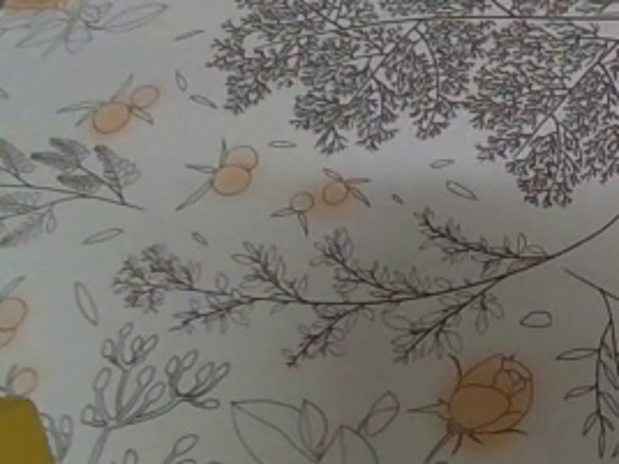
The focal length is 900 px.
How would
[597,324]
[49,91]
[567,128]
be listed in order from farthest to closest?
1. [49,91]
2. [567,128]
3. [597,324]

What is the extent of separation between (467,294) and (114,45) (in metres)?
0.144

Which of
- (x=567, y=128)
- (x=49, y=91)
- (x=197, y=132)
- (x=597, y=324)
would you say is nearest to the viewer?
(x=597, y=324)

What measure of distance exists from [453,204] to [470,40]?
5.1cm

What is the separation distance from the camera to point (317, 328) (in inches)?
8.80

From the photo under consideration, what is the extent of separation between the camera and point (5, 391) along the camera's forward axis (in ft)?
0.812

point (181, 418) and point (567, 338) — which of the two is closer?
point (567, 338)

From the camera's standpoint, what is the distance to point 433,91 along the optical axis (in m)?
0.241

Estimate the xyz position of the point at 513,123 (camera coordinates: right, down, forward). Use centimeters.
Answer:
(5.2, -2.8, 22.7)

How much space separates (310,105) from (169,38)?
5.7cm

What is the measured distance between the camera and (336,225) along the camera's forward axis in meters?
0.234

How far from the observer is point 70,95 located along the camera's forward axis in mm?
286

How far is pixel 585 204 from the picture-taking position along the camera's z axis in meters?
0.211

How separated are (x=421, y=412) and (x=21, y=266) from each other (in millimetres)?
121

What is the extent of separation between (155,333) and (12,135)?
88 millimetres

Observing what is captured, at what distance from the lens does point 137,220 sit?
0.257 m

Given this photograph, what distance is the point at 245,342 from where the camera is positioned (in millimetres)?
229

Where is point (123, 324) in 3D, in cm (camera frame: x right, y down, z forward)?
(-4.5, 2.2, 24.4)

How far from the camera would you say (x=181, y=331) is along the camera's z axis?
23.7 centimetres

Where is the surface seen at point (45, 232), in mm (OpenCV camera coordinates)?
(-71, -1, 266)

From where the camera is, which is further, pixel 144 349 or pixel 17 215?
pixel 17 215

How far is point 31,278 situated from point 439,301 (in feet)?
0.372

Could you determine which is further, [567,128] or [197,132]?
[197,132]
